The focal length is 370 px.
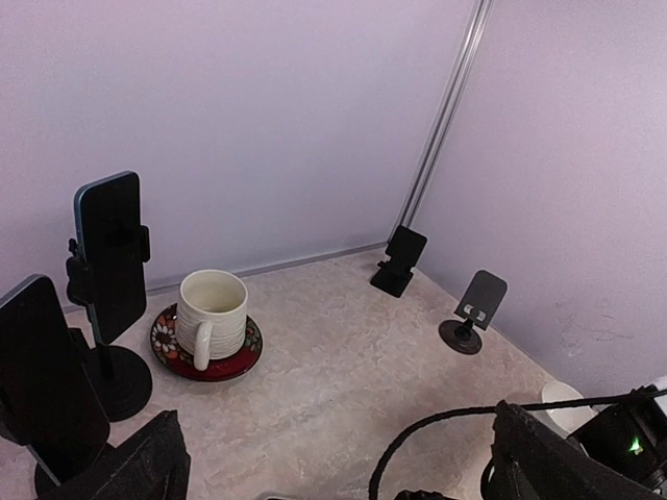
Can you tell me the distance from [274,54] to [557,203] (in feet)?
2.021

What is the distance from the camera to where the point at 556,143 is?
0.650 metres

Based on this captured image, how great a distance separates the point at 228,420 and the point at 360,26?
63.3 centimetres

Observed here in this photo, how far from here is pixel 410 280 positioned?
0.790 meters

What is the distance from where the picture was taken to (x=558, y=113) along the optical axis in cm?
63.2

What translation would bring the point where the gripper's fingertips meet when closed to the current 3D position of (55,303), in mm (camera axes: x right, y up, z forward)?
(-168, 19, 80)

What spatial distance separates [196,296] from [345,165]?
15.64 inches

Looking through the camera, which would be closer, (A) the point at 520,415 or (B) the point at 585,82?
(A) the point at 520,415

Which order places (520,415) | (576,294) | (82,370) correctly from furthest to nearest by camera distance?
(576,294), (82,370), (520,415)

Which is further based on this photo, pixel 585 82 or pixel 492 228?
pixel 492 228

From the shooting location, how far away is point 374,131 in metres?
0.721

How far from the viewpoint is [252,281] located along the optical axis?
65.2 centimetres

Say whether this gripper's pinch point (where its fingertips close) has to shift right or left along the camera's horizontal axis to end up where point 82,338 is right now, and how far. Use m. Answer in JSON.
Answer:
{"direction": "left", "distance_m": 0.168}

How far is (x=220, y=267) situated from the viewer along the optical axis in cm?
65.1

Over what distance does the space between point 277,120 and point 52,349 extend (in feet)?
1.580

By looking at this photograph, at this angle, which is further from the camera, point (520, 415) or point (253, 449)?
point (253, 449)

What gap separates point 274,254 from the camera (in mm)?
729

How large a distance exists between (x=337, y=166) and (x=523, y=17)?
553mm

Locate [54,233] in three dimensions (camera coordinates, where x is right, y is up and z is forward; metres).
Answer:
(-0.388, 0.023, 0.408)

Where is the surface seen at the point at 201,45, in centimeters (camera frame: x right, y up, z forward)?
(-17.7, 27.3, 41.6)

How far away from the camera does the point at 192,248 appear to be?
1.931 ft

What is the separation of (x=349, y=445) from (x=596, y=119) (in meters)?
0.731

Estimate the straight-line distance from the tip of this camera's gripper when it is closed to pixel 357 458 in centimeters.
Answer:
37.3

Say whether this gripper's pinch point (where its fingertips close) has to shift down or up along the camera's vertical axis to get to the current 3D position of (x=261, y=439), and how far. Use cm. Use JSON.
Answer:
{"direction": "down", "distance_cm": 17.4}

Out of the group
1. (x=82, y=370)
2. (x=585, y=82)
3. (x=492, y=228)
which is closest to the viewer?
(x=82, y=370)

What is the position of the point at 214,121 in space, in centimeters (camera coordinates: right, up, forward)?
(-17.5, 18.7, 49.3)

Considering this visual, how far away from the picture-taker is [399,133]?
775 mm
